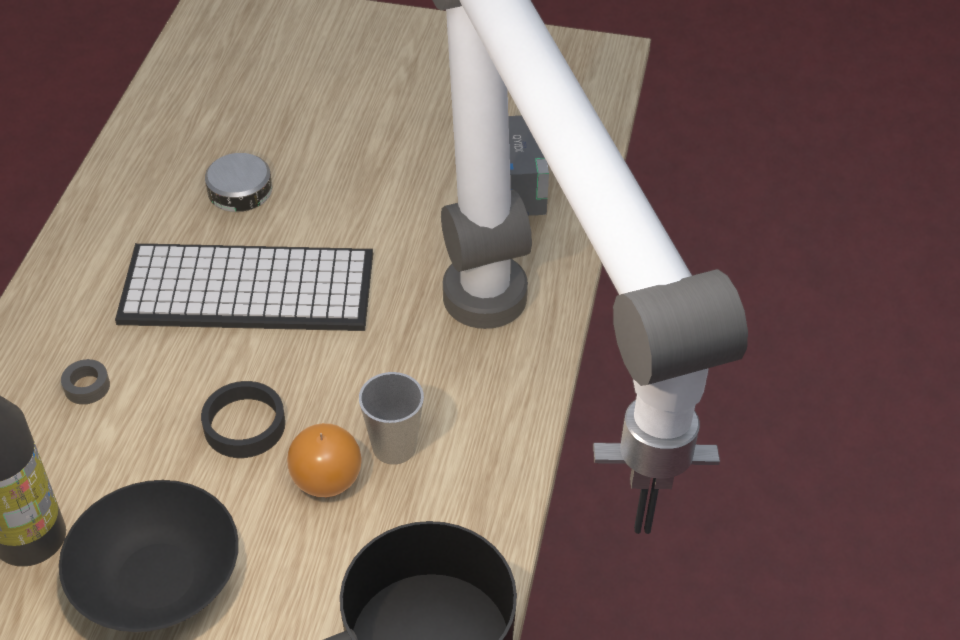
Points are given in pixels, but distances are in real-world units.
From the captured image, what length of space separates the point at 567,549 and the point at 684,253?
82.5 centimetres

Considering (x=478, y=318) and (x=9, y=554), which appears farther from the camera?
(x=478, y=318)

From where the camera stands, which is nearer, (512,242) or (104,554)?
(104,554)

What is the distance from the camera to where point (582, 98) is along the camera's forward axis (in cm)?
129.0

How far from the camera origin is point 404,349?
168.4 cm

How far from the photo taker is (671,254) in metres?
1.18

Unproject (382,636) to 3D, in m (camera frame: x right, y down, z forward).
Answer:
(-0.098, 0.319, 1.423)

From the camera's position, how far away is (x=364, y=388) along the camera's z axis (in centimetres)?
152.9

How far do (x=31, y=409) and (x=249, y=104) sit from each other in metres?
0.58

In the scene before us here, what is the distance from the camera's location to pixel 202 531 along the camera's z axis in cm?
149.1

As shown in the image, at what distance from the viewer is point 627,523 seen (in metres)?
2.65

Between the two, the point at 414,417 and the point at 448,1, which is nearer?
the point at 448,1

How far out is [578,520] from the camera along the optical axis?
8.711 ft

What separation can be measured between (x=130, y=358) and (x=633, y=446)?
70.0cm

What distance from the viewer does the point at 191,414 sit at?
161.6 centimetres

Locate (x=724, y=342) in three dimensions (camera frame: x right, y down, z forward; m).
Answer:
(0.198, 0.018, 1.144)

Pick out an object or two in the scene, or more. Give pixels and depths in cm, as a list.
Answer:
- bowl (148, 556): 148.4 cm

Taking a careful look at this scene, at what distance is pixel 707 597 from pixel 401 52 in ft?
3.75
